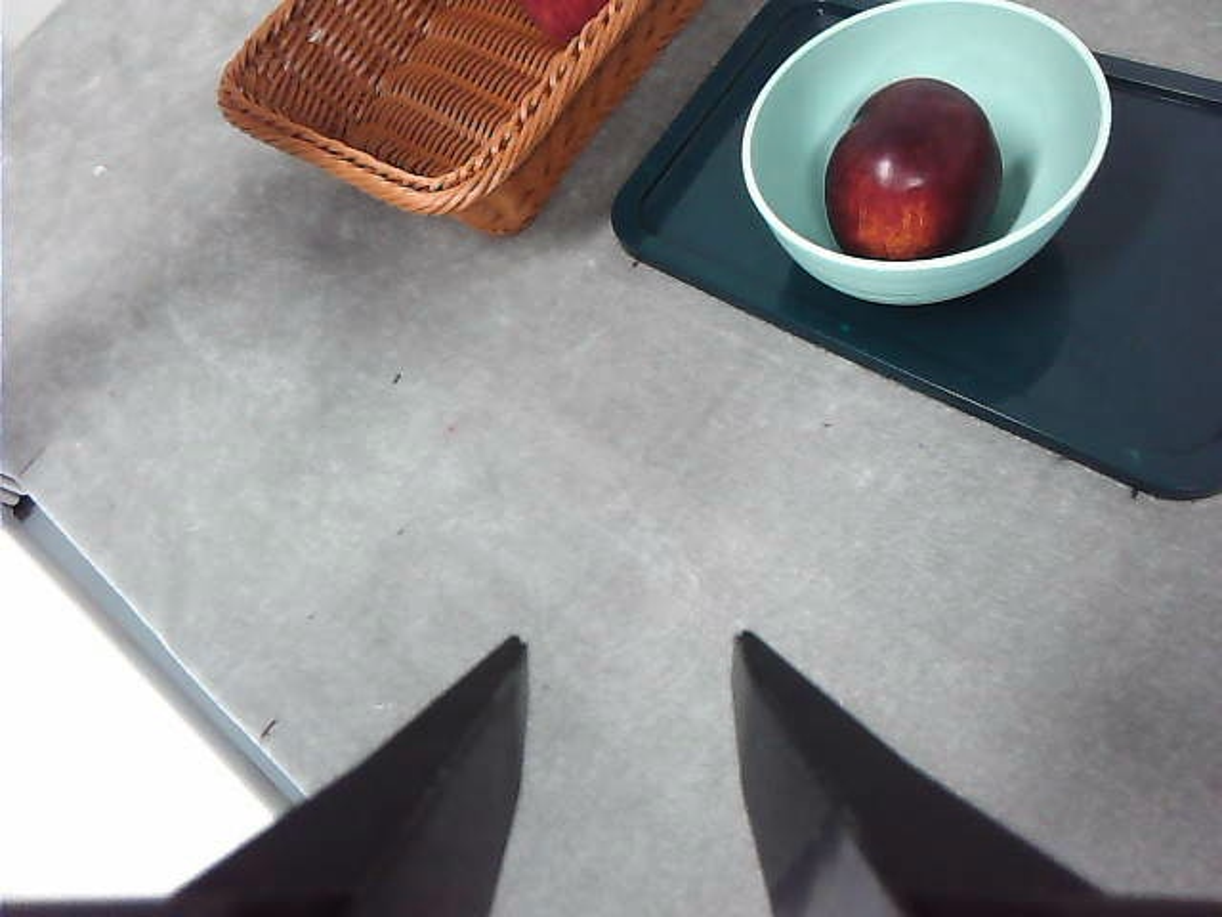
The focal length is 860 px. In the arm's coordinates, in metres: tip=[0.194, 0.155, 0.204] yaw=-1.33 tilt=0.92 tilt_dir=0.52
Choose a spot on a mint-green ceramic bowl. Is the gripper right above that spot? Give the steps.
Mint-green ceramic bowl: at (1028, 71)
Spot straight below the gripper: (817, 813)
Gap right in the image: about 0.106 m
Gap up in the image: about 0.240 m
Image right, in the arm's axes = (cos(yaw), sin(yaw)) = (cos(-1.33), sin(-1.33)) = (0.238, -0.971)
Image up, in the arm's axes = (-sin(yaw), cos(yaw)) = (0.971, 0.238)
Move = gap right * image right + gap up * image up = 0.106 * (0.238, -0.971) + 0.240 * (0.971, 0.238) = (0.258, -0.046) m
New position = tip + move = (0.194, 0.155) + (0.258, -0.046) = (0.452, 0.109) m
Distance to move = sqrt(0.258^2 + (-0.046)^2) = 0.262 m
Lined up (within 0.02 m)? 0.262 >= 0.02, so no
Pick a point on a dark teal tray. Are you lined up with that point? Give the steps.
Dark teal tray: at (1089, 354)
Spot straight below the gripper: (817, 813)
Gap right in the image: about 0.110 m
Gap up in the image: about 0.146 m
Image right, in the arm's axes = (cos(yaw), sin(yaw)) = (cos(-1.33), sin(-1.33)) = (0.238, -0.971)
Image up, in the arm's axes = (-sin(yaw), cos(yaw)) = (0.971, 0.238)
Move = gap right * image right + gap up * image up = 0.110 * (0.238, -0.971) + 0.146 * (0.971, 0.238) = (0.168, -0.072) m
New position = tip + move = (0.194, 0.155) + (0.168, -0.072) = (0.362, 0.083) m
Distance to move = sqrt(0.168^2 + (-0.072)^2) = 0.183 m
Lined up (within 0.02 m)? 0.183 >= 0.02, so no
